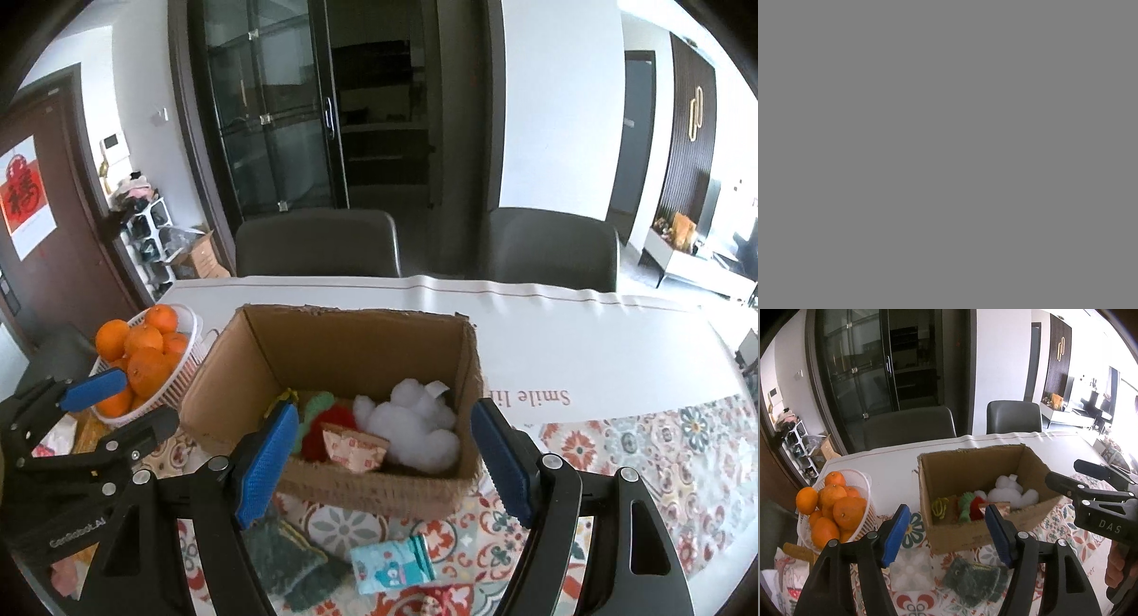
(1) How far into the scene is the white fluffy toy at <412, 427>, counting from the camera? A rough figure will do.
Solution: roughly 0.26 meters
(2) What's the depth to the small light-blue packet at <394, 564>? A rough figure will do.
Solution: roughly 0.20 meters
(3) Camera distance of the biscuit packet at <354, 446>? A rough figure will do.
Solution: roughly 0.25 meters
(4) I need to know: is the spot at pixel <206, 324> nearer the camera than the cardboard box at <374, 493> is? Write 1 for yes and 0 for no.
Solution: 0
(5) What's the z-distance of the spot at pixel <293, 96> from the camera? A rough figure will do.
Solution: roughly 1.01 meters
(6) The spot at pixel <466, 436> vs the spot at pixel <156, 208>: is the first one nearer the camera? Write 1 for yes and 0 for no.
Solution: 1
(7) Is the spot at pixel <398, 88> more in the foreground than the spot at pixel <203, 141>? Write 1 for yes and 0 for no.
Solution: 0
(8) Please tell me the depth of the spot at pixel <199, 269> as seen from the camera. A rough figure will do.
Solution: roughly 1.45 meters
